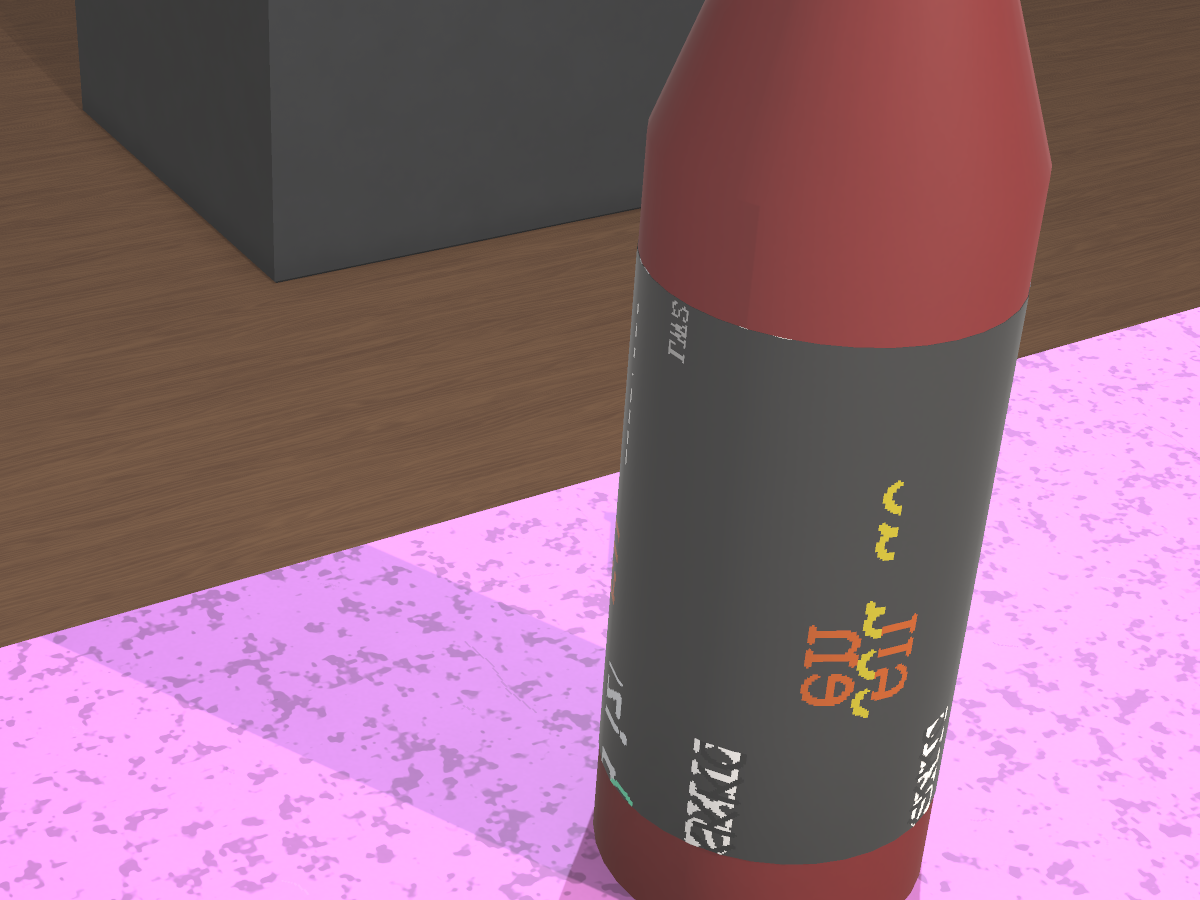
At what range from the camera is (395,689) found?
31.3 cm

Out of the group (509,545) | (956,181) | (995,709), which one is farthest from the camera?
(509,545)

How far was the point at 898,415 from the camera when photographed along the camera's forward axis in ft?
0.748

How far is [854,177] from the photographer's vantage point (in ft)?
0.704

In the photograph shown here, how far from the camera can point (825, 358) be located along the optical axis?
224 mm

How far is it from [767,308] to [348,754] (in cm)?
11.3

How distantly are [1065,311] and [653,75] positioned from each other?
1.821 ft

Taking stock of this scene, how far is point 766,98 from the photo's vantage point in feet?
0.710

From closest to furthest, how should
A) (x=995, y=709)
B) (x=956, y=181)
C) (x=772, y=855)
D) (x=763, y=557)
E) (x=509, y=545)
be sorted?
(x=956, y=181) → (x=763, y=557) → (x=772, y=855) → (x=995, y=709) → (x=509, y=545)

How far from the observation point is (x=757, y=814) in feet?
0.843

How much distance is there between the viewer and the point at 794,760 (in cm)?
25.2

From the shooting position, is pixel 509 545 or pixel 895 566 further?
pixel 509 545

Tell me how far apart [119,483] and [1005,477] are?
1.519m

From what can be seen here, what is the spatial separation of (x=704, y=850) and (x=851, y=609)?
0.143 feet

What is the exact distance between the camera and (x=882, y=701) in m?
0.250

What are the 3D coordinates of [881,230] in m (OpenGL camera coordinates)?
(0.031, 0.024, -0.216)

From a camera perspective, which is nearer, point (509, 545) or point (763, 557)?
point (763, 557)

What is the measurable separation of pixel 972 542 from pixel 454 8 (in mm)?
1980

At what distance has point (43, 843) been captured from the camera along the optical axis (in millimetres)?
277

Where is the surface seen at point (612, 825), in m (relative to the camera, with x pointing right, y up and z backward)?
(0.002, -0.052, -0.276)

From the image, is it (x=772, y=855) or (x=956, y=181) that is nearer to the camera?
(x=956, y=181)

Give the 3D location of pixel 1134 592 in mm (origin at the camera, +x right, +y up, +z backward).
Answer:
(94, -25, -350)

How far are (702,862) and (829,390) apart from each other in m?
0.074
